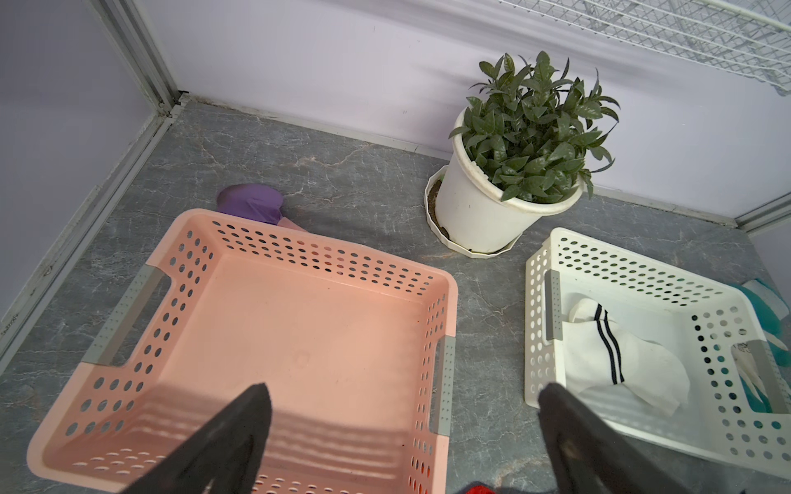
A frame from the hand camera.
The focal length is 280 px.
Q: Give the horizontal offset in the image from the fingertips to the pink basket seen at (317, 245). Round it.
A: From here, 0.09 m left.
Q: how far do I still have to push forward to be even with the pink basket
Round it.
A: 0.21 m.
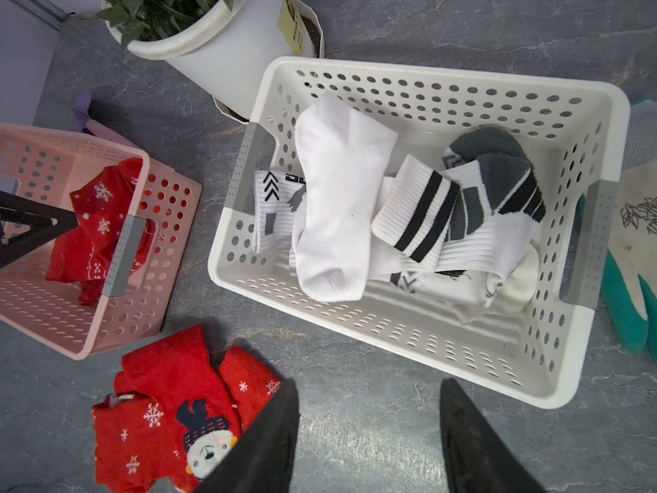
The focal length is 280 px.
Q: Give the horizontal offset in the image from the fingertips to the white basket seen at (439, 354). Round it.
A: From here, 0.05 m right.
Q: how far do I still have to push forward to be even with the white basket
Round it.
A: 0.08 m.
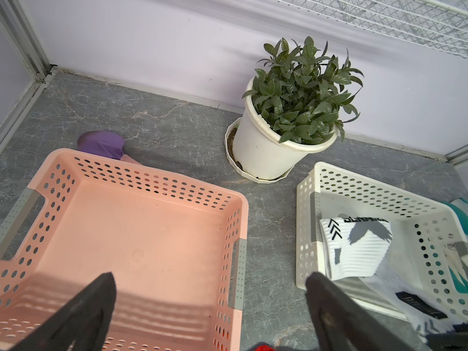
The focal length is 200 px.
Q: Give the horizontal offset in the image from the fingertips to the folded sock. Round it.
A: From here, 0.24 m right.
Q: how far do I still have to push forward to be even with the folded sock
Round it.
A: 0.18 m.
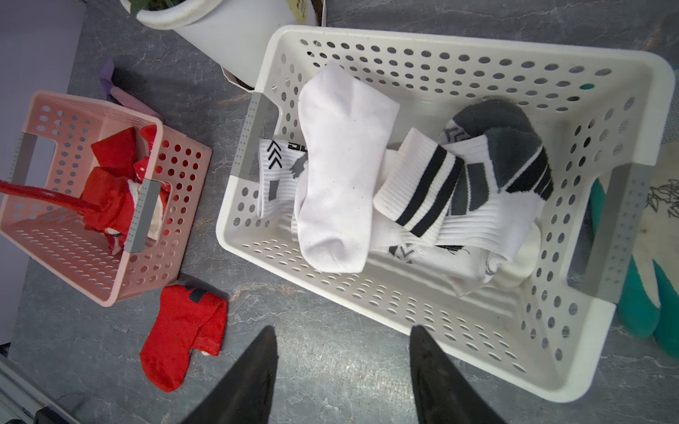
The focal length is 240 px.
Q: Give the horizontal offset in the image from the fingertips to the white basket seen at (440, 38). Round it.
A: From here, 0.07 m right.
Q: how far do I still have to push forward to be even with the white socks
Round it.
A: 0.14 m.
